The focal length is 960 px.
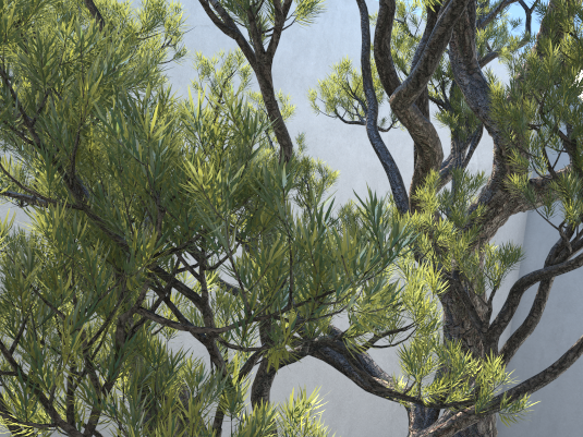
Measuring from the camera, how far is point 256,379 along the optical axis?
4.91ft

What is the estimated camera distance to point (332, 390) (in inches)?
223

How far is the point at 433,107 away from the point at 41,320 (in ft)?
17.4

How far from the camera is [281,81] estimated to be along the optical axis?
17.7 ft

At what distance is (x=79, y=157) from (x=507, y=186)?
59.6 inches

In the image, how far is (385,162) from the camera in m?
2.59

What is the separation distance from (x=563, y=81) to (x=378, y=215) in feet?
3.56

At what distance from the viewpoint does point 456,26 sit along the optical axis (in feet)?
7.24

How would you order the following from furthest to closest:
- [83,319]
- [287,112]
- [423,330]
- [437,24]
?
1. [287,112]
2. [437,24]
3. [423,330]
4. [83,319]

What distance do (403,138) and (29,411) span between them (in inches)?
204

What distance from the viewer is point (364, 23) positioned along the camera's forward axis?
2670mm

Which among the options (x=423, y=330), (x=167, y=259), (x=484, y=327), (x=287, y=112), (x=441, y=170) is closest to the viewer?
(x=167, y=259)

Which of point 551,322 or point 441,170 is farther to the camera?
point 551,322

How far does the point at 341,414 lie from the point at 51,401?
16.6ft

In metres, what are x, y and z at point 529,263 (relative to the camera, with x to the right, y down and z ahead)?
(1.61, 0.30, 6.41)

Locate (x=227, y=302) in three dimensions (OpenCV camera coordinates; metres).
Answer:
(-0.08, 0.11, 1.25)

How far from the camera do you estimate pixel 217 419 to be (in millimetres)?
945

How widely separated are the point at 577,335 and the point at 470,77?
4.15 meters

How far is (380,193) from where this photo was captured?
19.0 ft

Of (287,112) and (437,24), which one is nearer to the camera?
(437,24)

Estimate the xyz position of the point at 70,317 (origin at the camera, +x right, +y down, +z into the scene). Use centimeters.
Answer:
(-17, 8, 77)

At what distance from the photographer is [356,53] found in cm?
565

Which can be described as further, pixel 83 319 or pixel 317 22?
pixel 317 22
